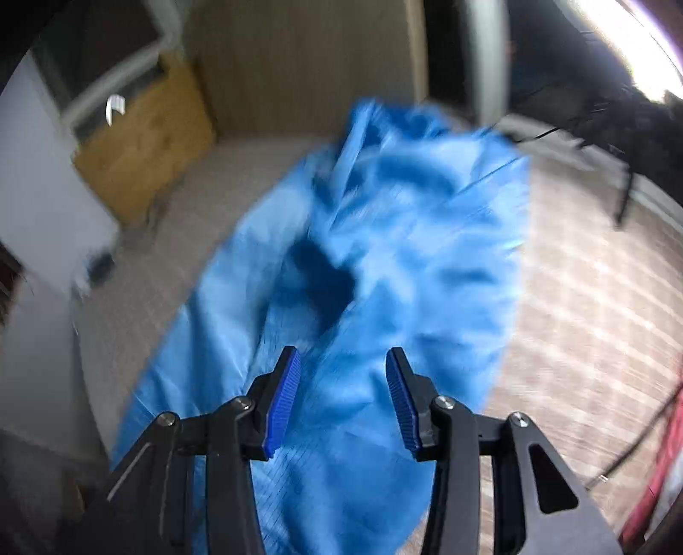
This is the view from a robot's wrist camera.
Query: please estimate depth for the spot at pixel <224, 422>
Use cm. Digits only.
Result: 6.8
Query: Which one is farther, camera-wise: the spot at pixel <377, 467> or the spot at pixel <389, 87>?
Result: spot at pixel <389, 87>
Query: I'd like to know the distance between the spot at pixel <377, 467> and the spot at pixel <392, 103>. Use cm. Digits only.
Result: 42.9
Query: Give me the range from the camera to the spot at pixel <392, 370>. Use cm. Digits only.
Result: 10.4
